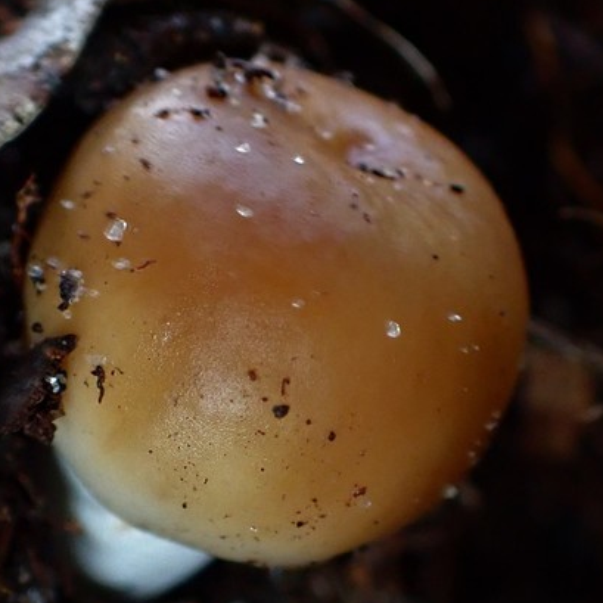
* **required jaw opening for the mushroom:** 0.9 inches.
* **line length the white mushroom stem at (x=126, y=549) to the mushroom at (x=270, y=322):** 0.8 inches.
